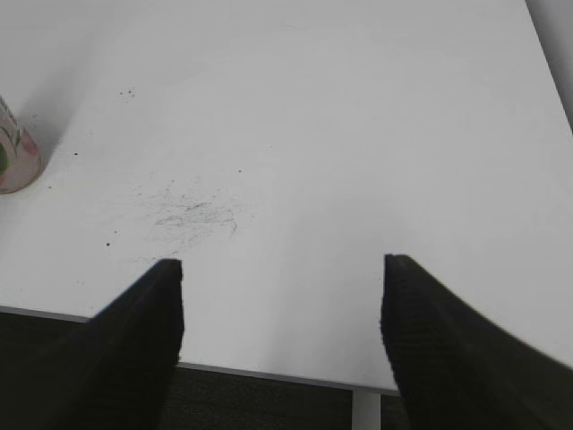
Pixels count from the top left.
the bottle separation from fingertips ... 38 centimeters.
